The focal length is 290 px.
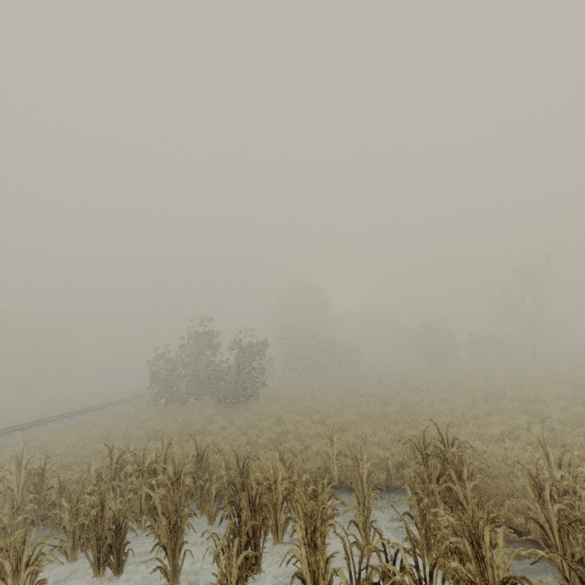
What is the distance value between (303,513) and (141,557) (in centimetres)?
467

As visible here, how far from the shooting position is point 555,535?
4402 mm

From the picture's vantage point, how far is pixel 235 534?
5004 mm

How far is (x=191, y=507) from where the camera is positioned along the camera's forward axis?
792cm

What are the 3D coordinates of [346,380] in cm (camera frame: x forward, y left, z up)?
(2948, -548, -889)

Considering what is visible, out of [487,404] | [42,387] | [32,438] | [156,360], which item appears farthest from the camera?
[42,387]

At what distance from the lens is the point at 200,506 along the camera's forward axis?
7.41 m

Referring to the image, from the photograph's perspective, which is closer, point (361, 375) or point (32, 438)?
point (32, 438)

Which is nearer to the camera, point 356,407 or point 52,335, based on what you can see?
point 356,407

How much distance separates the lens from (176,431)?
15398mm

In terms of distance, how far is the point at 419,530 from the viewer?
5000 mm

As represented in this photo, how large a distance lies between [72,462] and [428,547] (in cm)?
1261

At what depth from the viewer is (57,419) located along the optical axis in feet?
70.0

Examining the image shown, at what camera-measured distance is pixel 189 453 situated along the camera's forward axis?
1083 centimetres

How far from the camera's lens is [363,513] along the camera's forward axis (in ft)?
18.1

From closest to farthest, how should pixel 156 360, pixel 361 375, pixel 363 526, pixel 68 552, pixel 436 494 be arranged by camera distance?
pixel 436 494 → pixel 363 526 → pixel 68 552 → pixel 156 360 → pixel 361 375

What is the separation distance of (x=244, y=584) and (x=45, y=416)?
1169 inches

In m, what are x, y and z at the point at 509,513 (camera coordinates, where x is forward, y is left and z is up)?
(5.72, -4.25, -4.32)

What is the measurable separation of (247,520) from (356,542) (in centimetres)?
207

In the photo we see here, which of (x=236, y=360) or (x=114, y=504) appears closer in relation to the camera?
(x=114, y=504)
